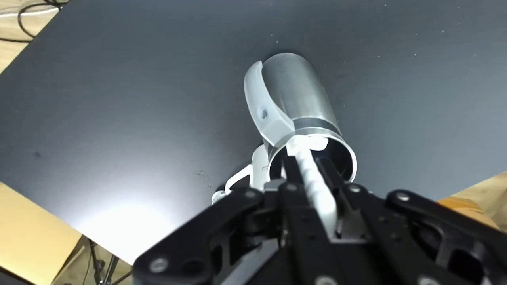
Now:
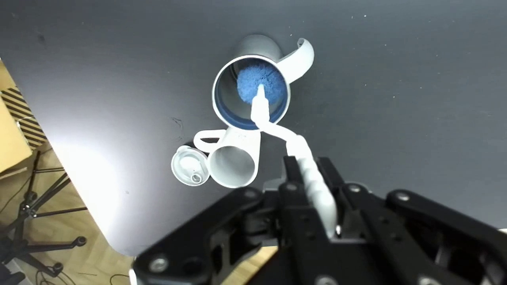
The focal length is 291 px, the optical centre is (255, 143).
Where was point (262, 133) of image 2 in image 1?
hidden
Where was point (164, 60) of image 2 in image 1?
[160, 124]
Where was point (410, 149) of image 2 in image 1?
[454, 99]
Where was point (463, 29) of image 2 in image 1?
out of view
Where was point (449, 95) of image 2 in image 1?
[480, 25]
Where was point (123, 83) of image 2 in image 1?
[132, 161]
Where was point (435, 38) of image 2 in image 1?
out of view
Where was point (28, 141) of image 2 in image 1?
hidden
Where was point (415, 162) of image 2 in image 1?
[465, 110]
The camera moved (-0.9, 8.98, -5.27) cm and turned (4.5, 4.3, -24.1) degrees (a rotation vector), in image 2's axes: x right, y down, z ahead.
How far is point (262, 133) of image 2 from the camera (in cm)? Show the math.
In image 1: hidden, so can't triangulate
Estimated depth ≈ 59.3 cm
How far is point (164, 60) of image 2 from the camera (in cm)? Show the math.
In image 1: (160, 124)
Lens distortion: small
Corrected for the turn = (160, 124) rotated by (-4.5, -4.3, 24.1) degrees = (148, 104)
Parallax in y = 104 − 60 = 44 px
Pixels from centre = 104 − 143 = -39 px
Depth = (focal length × move down − pixels from centre × move ahead) ÷ parallax = (291 × 8.98 − (-39) × (-5.27)) ÷ 44 = (2613.18 − 205.53) ÷ 44 = 2407.65 ÷ 44 = 54.7 cm
